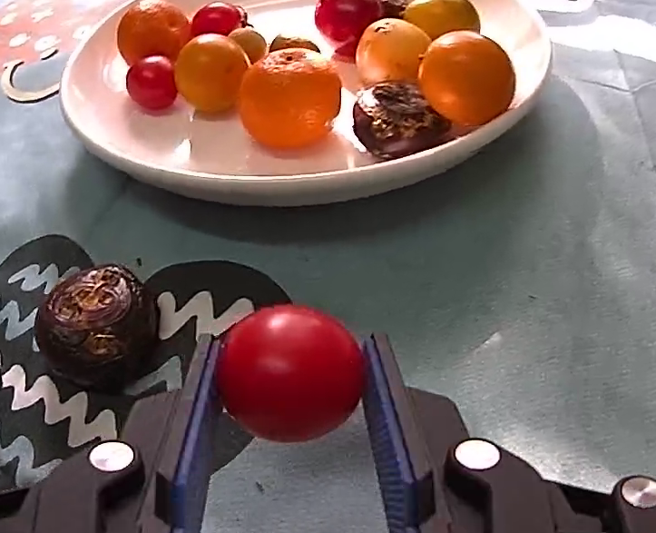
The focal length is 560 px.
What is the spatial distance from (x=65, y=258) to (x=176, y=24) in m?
0.144

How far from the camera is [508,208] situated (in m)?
0.217

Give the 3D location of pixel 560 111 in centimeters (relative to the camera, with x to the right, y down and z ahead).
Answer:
(11.7, -7.5, 25.4)

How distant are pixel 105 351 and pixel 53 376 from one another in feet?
0.115

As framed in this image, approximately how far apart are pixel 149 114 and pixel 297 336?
20.2 cm

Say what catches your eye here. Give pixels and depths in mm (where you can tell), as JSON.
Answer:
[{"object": "red tomato", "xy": [289, 384], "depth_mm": 107}, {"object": "white plate", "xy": [136, 154]}]

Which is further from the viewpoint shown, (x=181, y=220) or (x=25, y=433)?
(x=181, y=220)

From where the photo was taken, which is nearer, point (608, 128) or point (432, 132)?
point (432, 132)

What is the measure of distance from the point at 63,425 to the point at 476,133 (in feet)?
0.590

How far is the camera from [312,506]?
0.151m

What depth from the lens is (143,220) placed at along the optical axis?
0.747 ft

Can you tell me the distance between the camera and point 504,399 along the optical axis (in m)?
0.164

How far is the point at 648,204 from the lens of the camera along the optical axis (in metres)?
0.205

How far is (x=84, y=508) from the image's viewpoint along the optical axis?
6.5 cm

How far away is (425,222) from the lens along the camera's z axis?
0.712ft

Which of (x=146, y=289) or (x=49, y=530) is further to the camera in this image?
(x=146, y=289)

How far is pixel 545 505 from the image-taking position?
69 millimetres

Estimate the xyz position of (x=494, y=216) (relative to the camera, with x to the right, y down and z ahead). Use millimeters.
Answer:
(66, -19, 215)
